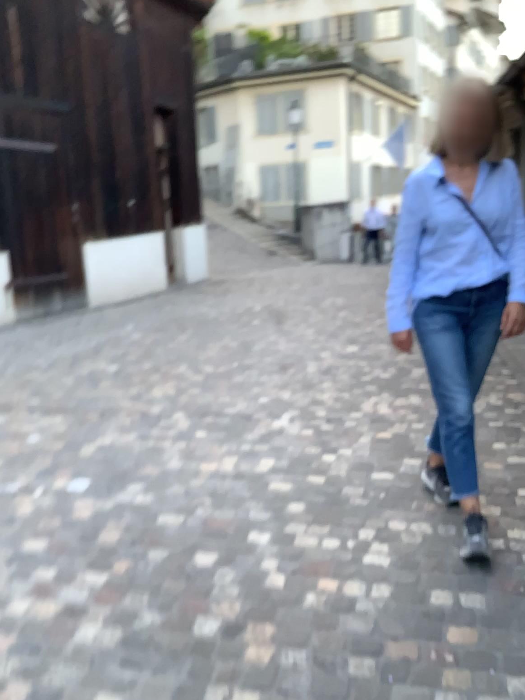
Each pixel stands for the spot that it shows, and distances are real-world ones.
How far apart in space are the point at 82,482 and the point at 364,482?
1337 millimetres

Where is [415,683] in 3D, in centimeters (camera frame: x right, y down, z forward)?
(41, 90, 197)

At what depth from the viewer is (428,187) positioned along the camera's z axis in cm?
275

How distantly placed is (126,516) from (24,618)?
0.78 meters

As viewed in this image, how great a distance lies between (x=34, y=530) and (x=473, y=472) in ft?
5.86

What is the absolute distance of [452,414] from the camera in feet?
9.04

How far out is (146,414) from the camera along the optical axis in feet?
14.9

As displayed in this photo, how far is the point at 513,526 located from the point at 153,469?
171 centimetres

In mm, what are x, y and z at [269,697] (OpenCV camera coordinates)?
(18, 928, 1934)

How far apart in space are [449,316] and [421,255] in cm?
25

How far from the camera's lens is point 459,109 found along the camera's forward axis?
259 cm

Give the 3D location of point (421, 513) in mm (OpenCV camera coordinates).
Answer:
(645, 662, 2969)

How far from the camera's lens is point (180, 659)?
211 cm

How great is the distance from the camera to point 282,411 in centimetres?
448

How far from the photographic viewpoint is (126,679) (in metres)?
2.02

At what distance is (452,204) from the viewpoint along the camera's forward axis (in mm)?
2709

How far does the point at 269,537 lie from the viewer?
9.34ft

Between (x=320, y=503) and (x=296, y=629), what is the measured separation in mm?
937
